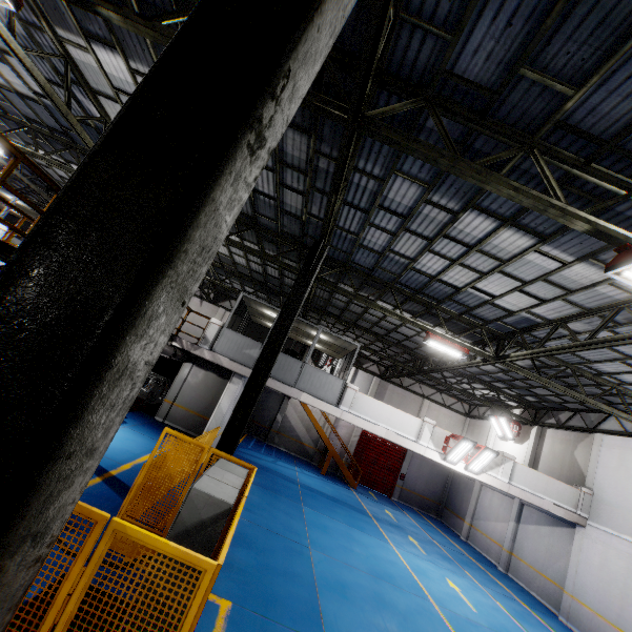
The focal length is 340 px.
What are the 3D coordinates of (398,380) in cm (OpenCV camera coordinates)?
(674, 527, 2755)

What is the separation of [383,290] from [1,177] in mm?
10745

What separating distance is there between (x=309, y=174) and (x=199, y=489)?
24.6 ft

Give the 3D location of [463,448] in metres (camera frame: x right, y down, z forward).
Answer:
(6.18, 5.56, 14.06)

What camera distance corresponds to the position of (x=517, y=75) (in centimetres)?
486

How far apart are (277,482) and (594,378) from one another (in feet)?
45.8

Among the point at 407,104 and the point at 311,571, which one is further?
the point at 311,571

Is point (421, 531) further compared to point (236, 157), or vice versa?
point (421, 531)

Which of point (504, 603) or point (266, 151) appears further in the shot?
point (504, 603)

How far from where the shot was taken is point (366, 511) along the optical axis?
17.8 meters

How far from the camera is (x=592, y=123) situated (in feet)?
16.5

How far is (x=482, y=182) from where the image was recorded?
17.6 ft

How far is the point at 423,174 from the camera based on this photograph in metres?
7.29

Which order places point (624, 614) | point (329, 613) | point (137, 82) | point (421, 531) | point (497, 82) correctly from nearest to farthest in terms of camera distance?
point (497, 82) < point (329, 613) < point (137, 82) < point (624, 614) < point (421, 531)

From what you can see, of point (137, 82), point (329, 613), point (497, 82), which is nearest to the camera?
point (497, 82)

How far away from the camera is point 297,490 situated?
15883 millimetres

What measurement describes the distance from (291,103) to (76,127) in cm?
1104

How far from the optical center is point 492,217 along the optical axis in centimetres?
750

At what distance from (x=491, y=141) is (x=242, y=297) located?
40.3 feet

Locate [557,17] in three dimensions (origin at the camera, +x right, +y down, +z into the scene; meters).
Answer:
(2.94, -3.62, 4.06)

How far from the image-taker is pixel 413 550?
572 inches

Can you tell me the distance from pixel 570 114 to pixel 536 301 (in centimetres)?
621

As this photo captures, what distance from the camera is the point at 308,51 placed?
156cm
